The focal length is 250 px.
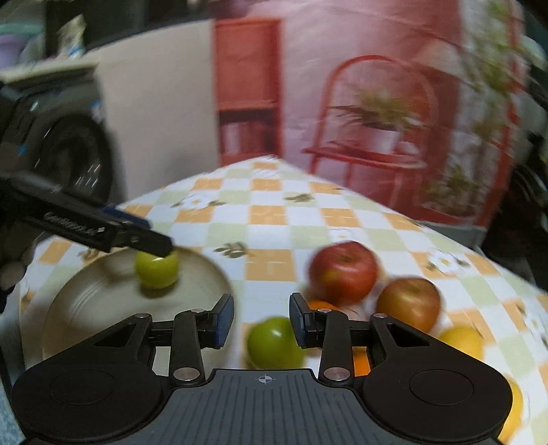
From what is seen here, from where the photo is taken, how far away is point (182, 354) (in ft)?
0.217

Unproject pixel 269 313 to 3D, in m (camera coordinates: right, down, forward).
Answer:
(0.006, 0.069, 0.234)

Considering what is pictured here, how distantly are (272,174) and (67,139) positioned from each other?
36.77 inches

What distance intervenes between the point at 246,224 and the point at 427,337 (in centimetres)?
30.7

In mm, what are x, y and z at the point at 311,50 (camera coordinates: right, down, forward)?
(144, -555, 591)

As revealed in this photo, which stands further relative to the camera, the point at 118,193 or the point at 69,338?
the point at 118,193

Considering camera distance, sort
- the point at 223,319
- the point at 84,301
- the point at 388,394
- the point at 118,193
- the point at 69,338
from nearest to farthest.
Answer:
1. the point at 388,394
2. the point at 223,319
3. the point at 69,338
4. the point at 84,301
5. the point at 118,193

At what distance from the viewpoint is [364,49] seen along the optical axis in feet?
1.868

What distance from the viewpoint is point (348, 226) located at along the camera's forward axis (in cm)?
35.7

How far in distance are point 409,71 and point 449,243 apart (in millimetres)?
625

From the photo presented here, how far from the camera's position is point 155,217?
374 millimetres

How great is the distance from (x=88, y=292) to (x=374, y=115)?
849mm

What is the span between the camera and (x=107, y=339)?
70mm

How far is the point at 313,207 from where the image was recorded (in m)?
0.400

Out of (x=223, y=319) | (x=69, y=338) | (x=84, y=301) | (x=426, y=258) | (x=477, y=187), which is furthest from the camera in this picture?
(x=477, y=187)

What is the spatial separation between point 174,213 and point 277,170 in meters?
0.247

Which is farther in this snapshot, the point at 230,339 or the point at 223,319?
the point at 230,339

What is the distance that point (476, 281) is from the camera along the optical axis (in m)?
0.252

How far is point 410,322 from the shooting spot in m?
0.168

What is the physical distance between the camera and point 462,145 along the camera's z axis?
0.696 m

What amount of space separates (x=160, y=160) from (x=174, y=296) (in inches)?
42.10

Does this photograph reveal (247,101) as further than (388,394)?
Yes

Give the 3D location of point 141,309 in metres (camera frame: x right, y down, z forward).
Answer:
(-0.120, 0.069, 0.227)
